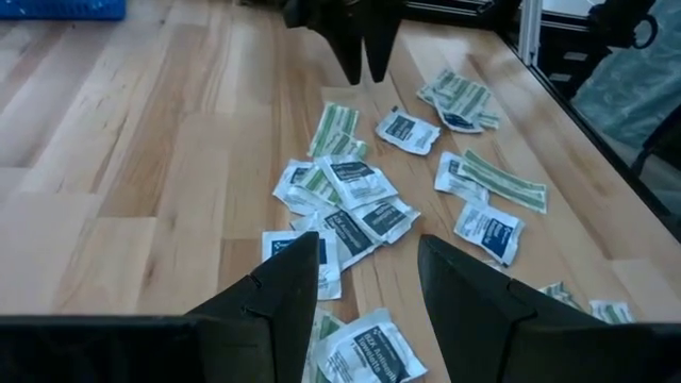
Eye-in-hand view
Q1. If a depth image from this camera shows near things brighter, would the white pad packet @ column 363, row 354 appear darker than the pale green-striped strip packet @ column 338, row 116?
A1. no

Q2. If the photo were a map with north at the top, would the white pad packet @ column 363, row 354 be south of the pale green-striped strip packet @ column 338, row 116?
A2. yes

